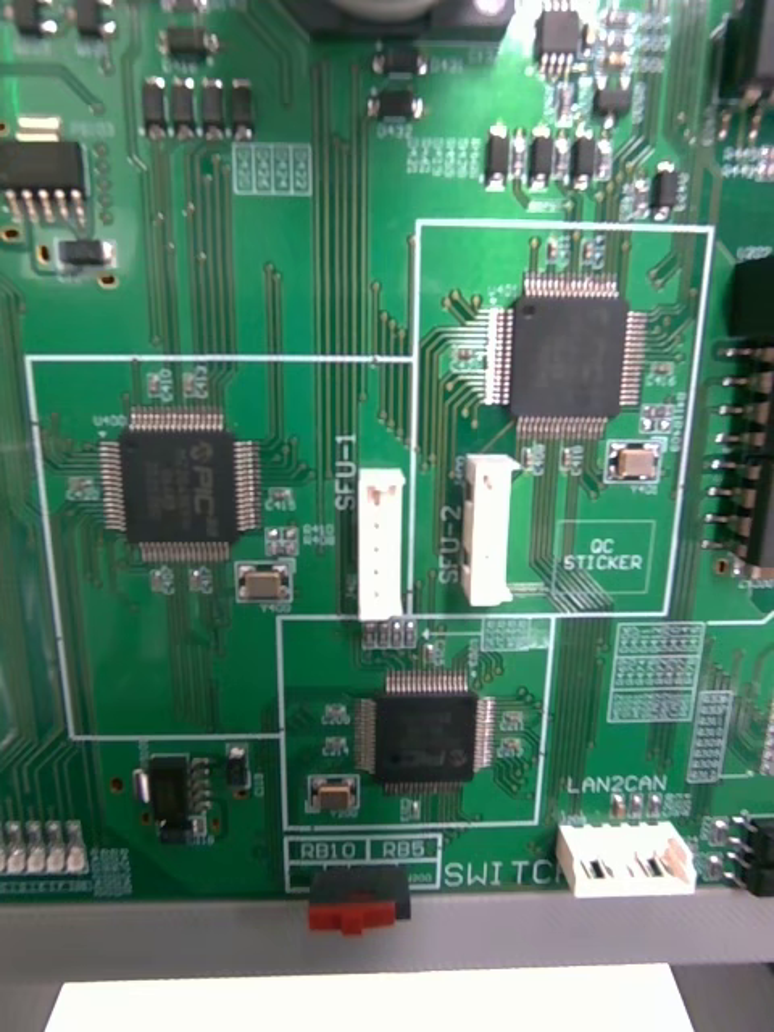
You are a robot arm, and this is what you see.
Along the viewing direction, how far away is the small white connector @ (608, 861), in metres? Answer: 0.064
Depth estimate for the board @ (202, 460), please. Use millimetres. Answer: 55
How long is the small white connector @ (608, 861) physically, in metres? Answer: 0.013
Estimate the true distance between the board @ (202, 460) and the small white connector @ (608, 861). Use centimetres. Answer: 5.6
